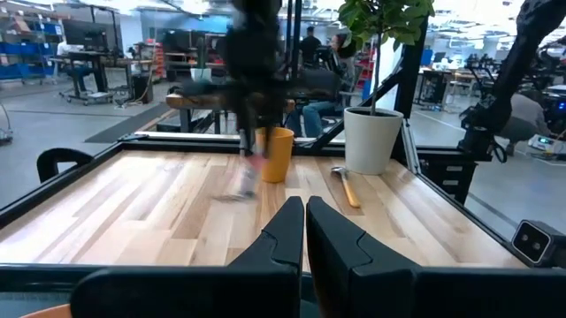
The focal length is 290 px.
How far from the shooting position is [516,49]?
0.652 metres

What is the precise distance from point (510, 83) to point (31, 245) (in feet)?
3.199

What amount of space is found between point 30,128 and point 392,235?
476.4 centimetres

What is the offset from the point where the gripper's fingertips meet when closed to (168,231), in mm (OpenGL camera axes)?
(-182, -85, -313)

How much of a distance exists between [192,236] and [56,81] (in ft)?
21.795

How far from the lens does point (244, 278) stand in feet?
0.115

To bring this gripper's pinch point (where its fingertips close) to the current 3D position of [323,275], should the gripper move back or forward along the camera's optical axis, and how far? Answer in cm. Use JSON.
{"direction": "back", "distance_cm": 3.2}

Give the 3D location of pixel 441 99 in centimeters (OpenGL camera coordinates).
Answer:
(280.0, 110.9, -507.5)

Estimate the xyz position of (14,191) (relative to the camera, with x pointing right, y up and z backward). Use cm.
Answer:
(-206.7, -22.8, -216.8)

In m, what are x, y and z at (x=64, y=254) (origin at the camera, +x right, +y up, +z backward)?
(-0.281, -0.119, -0.361)

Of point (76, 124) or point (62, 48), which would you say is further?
point (62, 48)

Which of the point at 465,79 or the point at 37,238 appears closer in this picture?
the point at 37,238

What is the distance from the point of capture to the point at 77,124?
395.8 centimetres

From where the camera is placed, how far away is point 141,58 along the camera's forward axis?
5130 millimetres

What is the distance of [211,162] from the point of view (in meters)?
0.687

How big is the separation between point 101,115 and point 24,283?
4960mm

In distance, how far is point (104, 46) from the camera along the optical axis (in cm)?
498.1

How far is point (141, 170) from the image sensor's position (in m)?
0.618

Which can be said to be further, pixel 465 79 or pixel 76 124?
pixel 465 79

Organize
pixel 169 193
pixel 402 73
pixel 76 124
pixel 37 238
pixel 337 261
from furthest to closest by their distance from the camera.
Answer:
pixel 76 124 → pixel 402 73 → pixel 169 193 → pixel 37 238 → pixel 337 261

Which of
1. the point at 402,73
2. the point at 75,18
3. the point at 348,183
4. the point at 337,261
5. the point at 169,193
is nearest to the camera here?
the point at 337,261

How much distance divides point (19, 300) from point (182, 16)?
5.677 metres

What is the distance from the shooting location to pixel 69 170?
0.560 meters

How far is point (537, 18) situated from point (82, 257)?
942 millimetres

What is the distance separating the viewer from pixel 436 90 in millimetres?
5088

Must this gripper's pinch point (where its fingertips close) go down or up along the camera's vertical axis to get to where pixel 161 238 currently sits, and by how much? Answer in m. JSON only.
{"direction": "down", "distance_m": 0.091}

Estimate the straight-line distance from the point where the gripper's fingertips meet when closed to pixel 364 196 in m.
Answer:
0.479
